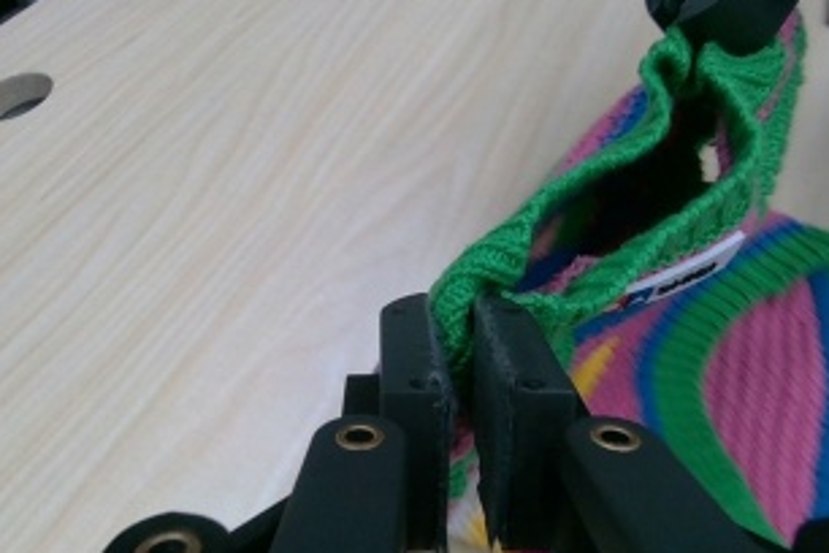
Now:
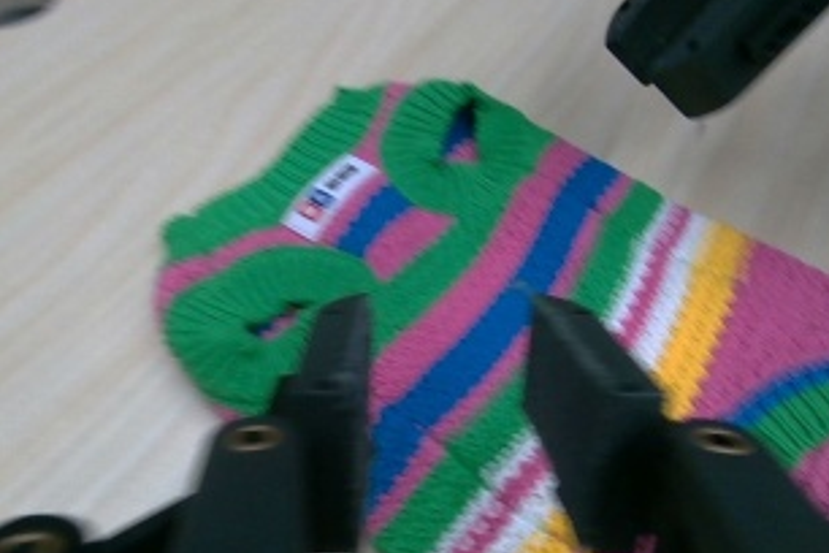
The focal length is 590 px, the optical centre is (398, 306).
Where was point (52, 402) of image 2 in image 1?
[73, 384]
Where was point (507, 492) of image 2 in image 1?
hidden
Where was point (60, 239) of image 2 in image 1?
[69, 268]
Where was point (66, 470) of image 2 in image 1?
[87, 429]
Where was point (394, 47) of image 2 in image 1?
[322, 78]
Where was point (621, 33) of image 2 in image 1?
moved
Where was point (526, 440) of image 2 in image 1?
hidden
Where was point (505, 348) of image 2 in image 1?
hidden
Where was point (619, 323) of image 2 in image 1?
hidden
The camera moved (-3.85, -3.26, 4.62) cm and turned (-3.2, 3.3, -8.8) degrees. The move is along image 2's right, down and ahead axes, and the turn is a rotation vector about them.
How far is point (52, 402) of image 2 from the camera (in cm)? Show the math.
Match in image 1: (73, 384)
Lens distortion: small
Corrected for the turn = (73, 384) rotated by (3.2, -3.3, 8.8) degrees = (23, 298)
Parallax in y = 298 - 402 = -104 px
Pixels from centre = 298 - 306 = -8 px
Depth = (focal length * move down - pixels from centre * move ahead) / parallax = (590 * (-3.26) - (-8) * 4.62) / (-104) = (-1923.4 - (-36.96)) / (-104) = -1886.44 / (-104) = 18.1 cm
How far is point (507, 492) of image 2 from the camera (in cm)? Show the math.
Match in image 1: hidden, so can't triangulate
Depth ~ 16.3 cm
